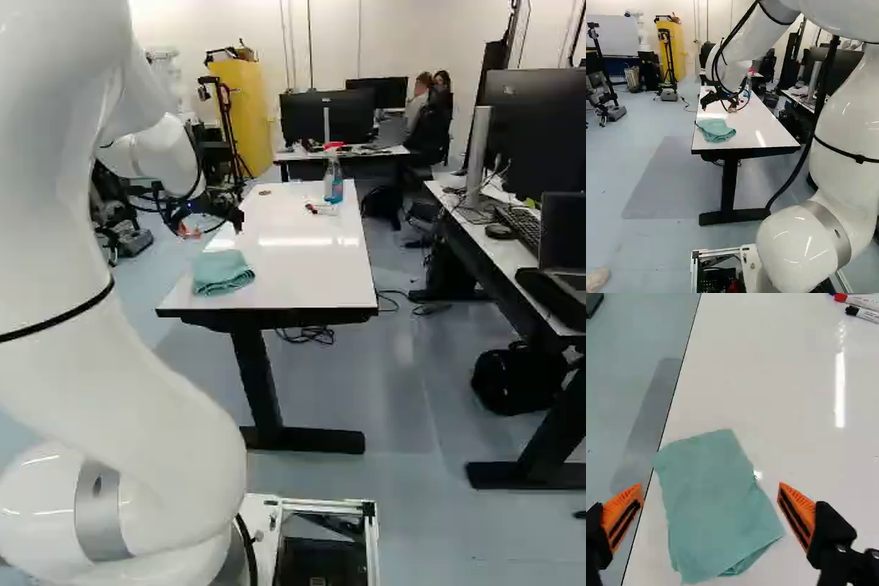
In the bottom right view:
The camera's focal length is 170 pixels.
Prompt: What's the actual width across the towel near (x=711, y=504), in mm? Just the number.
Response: 173

